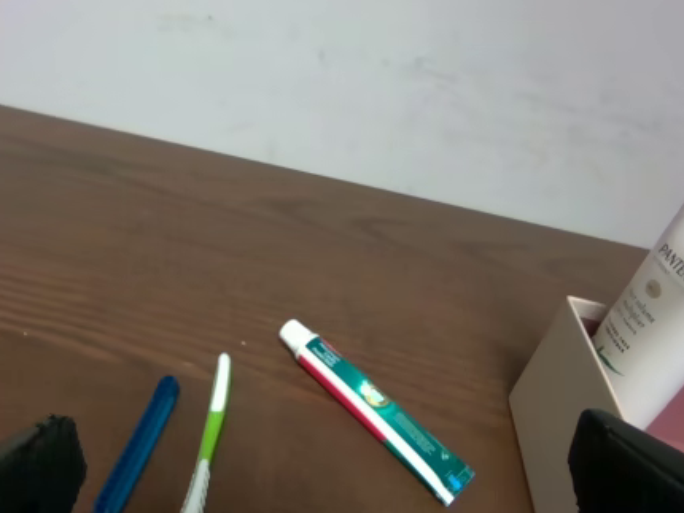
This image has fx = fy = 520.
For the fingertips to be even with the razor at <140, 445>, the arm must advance 12.2cm.
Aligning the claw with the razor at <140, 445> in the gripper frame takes 8.8cm to the left and 12.9cm down.
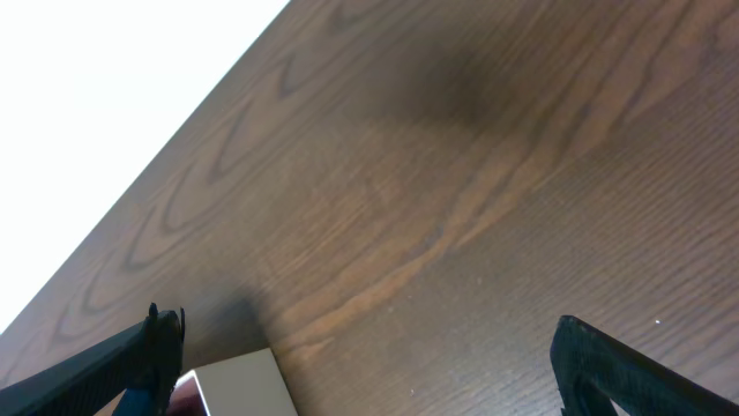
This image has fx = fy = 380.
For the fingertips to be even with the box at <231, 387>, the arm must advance 14.8cm.
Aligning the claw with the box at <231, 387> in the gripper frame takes 11.4cm to the left and 19.7cm down.
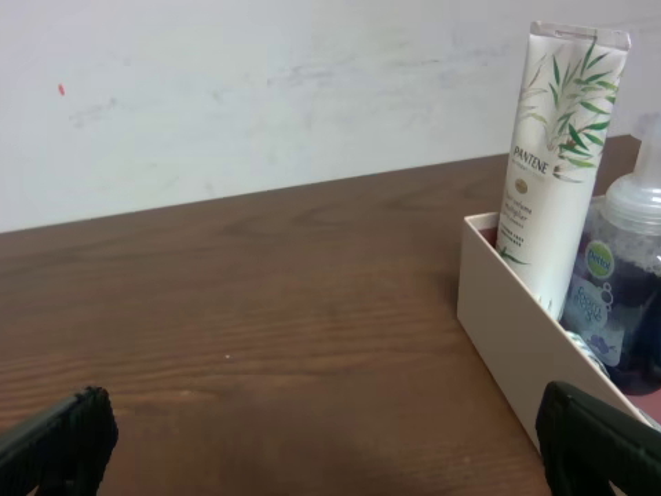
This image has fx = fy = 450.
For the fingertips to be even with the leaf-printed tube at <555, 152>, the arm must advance 16.6cm.
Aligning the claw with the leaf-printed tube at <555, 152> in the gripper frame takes 12.9cm to the right and 1.4cm up.
